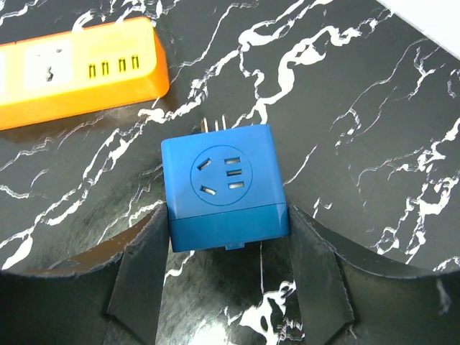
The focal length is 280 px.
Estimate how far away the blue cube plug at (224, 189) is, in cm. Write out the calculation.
Actual size: about 6.0 cm
Edges: (216, 131), (232, 248)
Size in pixels = sqrt((232 - 216)^2 + (248 - 131)^2) = 118 px
Depth = focal length * actual size / size in pixels = 280 * 6.0 / 118 = 14.2 cm
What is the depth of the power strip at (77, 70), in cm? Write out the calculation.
Actual size: about 5.7 cm
Edges: (70, 32), (86, 112)
Size in pixels = sqrt((86 - 70)^2 + (112 - 32)^2) = 82 px
Depth = focal length * actual size / size in pixels = 280 * 5.7 / 82 = 19.5 cm
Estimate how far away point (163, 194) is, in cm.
20.3
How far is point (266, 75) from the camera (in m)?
0.220
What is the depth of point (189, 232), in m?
0.136
